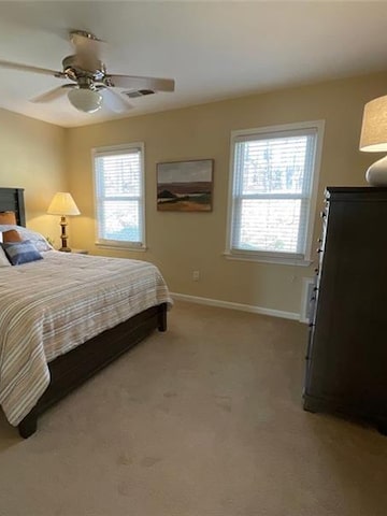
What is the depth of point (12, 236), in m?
3.01
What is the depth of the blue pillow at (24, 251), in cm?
278.9
